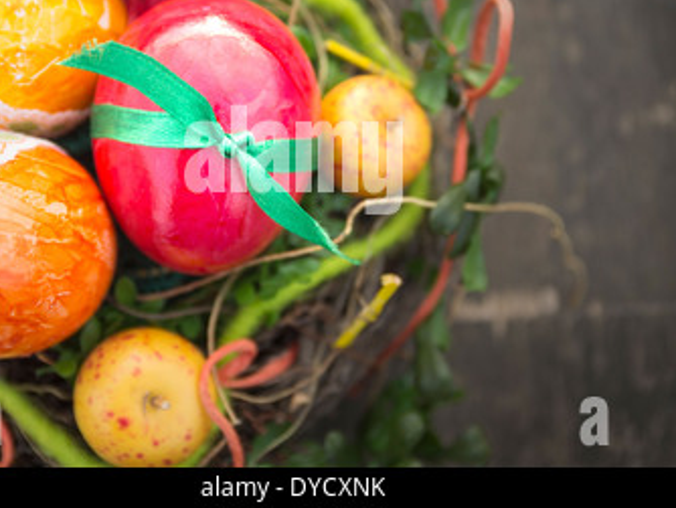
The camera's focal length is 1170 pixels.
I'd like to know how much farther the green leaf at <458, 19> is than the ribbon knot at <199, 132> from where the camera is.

Approximately 5.5 centimetres

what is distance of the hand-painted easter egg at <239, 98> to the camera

Approximately 23.8 centimetres

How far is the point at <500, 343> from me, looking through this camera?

Approximately 36.8 centimetres

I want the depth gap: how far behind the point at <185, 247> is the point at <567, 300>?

Approximately 12.4 centimetres

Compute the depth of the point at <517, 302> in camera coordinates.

Approximately 36.8 centimetres

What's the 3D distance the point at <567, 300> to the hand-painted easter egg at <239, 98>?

Approximately 17.2 centimetres

